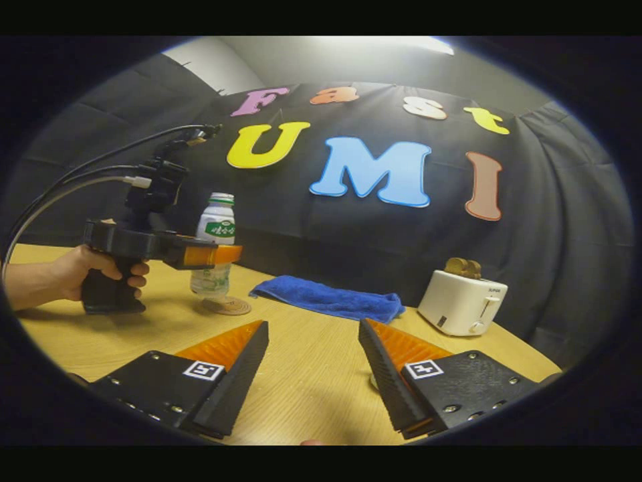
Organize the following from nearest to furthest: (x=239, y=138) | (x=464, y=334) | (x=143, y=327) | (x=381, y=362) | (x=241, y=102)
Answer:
(x=381, y=362)
(x=143, y=327)
(x=464, y=334)
(x=239, y=138)
(x=241, y=102)

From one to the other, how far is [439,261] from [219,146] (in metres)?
1.060

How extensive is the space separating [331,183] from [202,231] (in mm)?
515

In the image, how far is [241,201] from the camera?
30.58 inches

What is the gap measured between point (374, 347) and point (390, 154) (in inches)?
27.95

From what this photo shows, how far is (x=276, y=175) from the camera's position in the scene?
2.494 ft

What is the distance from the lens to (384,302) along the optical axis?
0.484m

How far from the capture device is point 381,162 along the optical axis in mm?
658

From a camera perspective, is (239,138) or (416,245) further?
(239,138)

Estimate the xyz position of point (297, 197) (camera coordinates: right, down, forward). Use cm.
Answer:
(-7.8, -17.0, 72.4)

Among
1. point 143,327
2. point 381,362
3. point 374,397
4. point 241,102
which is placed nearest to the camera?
point 381,362

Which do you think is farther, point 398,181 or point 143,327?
point 398,181

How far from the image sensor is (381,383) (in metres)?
0.089

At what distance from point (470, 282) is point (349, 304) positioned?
0.909ft

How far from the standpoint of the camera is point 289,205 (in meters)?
0.727

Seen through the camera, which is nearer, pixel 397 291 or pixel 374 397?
pixel 374 397

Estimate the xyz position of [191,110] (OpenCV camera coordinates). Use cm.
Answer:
(-81.6, -99.0, 96.4)

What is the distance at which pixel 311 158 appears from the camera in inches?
29.05

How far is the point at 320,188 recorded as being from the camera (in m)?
0.701

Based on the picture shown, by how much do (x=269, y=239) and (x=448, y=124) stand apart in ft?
2.907

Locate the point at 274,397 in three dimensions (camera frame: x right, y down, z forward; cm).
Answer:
(-4.0, 17.2, 15.0)

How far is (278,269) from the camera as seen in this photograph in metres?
0.718

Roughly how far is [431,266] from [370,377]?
481mm
